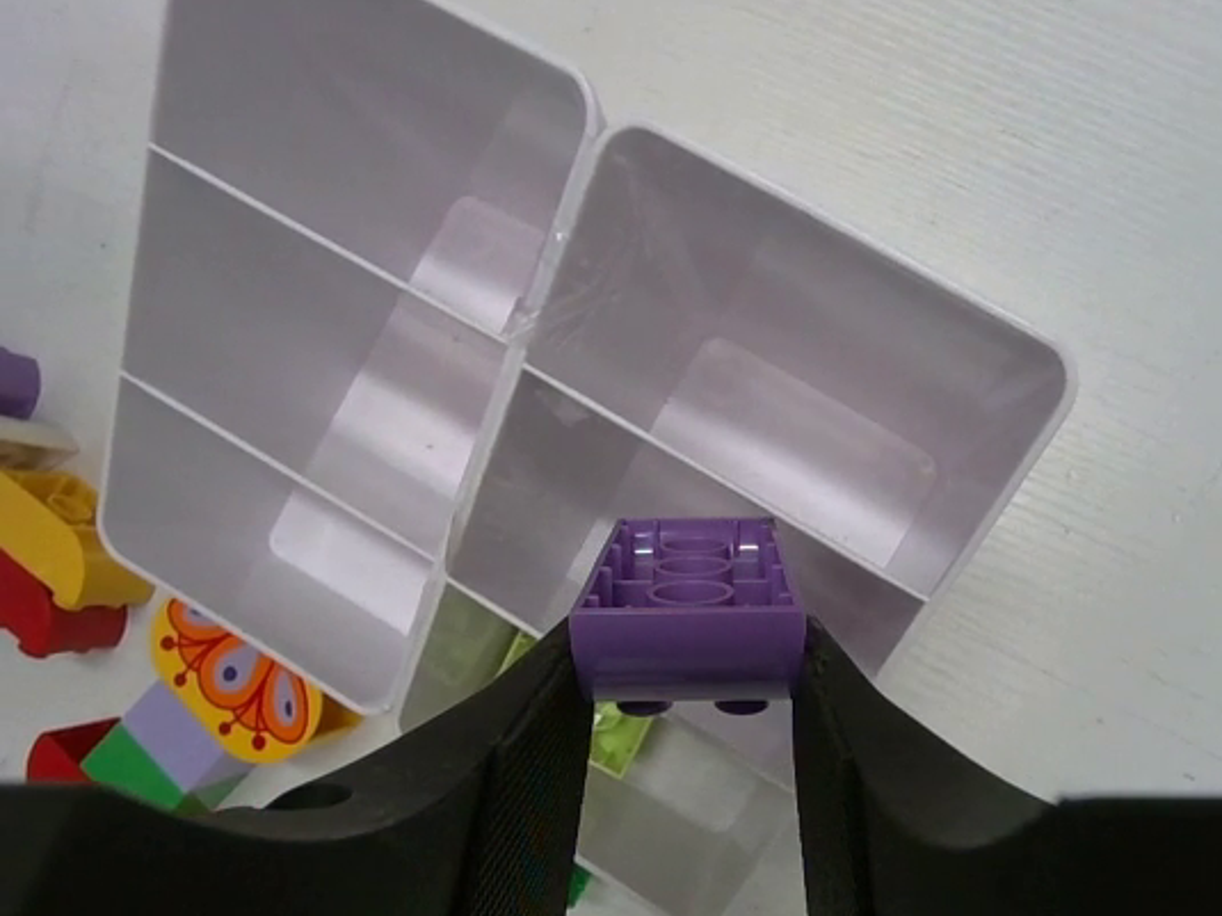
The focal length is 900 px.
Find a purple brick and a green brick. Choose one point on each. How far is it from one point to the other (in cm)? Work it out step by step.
Purple brick: at (161, 720), depth ≈ 27.2 cm
Green brick: at (119, 764), depth ≈ 27.3 cm
Difference in the image plane ≈ 1.9 cm
Depth difference = 27.3 - 27.2 = 0.1 cm
Distance = sqrt(difference in the image plane^2 + depth difference^2) = sqrt(1.9^2 + 0.1^2) = 1.9 cm
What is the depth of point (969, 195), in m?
0.286
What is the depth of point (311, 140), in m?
0.223
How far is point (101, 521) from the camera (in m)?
0.230
